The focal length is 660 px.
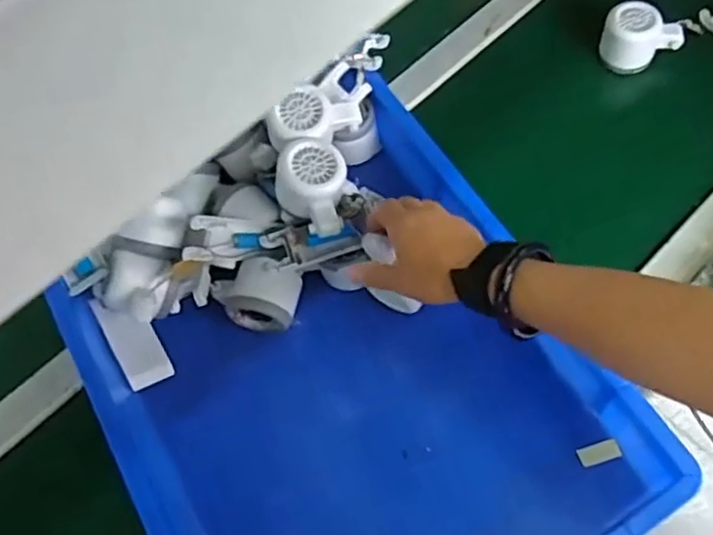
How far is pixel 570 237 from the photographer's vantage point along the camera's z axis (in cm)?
68.6

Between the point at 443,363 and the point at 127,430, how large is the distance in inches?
10.60

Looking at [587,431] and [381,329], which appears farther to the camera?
[381,329]

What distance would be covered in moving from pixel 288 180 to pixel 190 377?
0.202 m

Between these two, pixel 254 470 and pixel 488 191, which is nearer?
pixel 254 470

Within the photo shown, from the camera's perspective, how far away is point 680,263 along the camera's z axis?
0.614 meters

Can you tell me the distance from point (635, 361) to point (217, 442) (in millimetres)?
375

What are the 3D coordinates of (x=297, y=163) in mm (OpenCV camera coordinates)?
(-48, -87, 576)

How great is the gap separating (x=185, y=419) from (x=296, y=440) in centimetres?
9.9

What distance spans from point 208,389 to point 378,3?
1.763 ft

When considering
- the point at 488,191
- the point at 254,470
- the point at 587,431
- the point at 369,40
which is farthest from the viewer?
the point at 488,191

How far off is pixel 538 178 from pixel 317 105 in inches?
10.08

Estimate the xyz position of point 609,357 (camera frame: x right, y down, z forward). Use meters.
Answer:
(0.160, 0.057, 0.404)

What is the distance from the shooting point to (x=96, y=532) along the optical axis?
726 millimetres

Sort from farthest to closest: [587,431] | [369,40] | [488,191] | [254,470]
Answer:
[488,191] > [369,40] > [254,470] > [587,431]

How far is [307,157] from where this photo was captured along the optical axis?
57.9 centimetres

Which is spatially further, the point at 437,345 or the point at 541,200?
the point at 541,200

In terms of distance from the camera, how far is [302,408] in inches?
24.03

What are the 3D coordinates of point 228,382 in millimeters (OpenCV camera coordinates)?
(-115, 106, 617)

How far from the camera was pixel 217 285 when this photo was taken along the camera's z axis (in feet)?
2.074

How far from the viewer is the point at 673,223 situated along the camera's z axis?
0.650 metres

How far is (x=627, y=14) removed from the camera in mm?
694

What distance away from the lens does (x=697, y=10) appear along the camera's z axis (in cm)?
74.2
